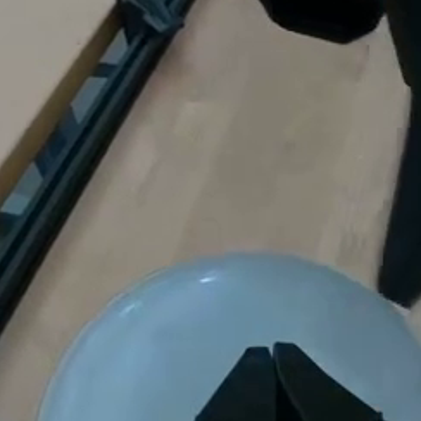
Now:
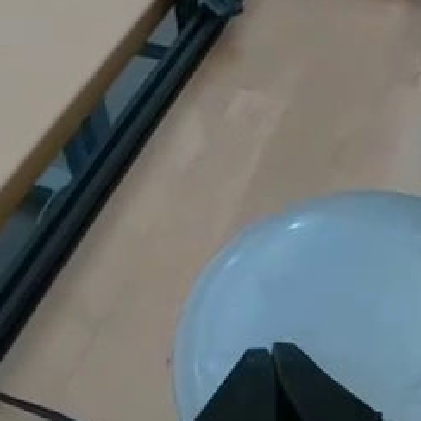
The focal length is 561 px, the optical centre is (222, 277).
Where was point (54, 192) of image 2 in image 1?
[16, 216]
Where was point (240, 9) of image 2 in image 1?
[182, 24]
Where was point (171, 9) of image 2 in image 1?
[120, 30]
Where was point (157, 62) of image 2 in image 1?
[106, 80]
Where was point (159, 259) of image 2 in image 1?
[118, 274]
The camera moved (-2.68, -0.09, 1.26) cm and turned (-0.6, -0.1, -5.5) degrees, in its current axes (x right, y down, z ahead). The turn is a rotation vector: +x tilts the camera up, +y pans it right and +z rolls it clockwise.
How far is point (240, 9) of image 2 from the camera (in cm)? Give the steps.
In image 1: (182, 24)
Lens distortion: small
With the camera's turn undone = (182, 24) rotated by (0.6, 0.1, 5.5) degrees = (208, 14)
Shift in x = 208 - 240 = -32 px
Pixels from centre = 208 - 222 = -14 px
Depth = (focal length · move right - pixels from centre · move ahead) / shift = (561 · (-2.68) - (-14) · 1.26) / (-32) = (-1503.48 - (-17.64)) / (-32) = -1485.84 / (-32) = 46.4 cm
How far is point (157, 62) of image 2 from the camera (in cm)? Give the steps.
In image 1: (106, 80)
Lens distortion: small
With the camera's turn undone = (106, 80) rotated by (0.6, 0.1, 5.5) degrees = (126, 63)
Shift in x = 126 - 157 = -31 px
Pixels from centre = 126 - 222 = -96 px
Depth = (focal length · move right - pixels from centre · move ahead) / shift = (561 · (-2.68) - (-96) · 1.26) / (-31) = (-1503.48 - (-120.96)) / (-31) = -1382.52 / (-31) = 44.6 cm
